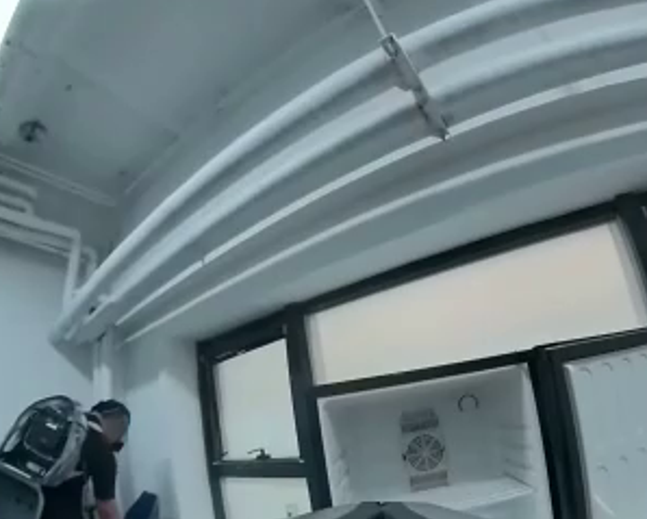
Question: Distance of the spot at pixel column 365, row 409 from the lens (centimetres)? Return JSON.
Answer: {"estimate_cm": 68.4}

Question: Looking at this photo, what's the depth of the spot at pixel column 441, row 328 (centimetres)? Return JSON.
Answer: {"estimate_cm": 135.2}

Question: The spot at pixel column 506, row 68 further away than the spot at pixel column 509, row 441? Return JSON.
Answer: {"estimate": true}

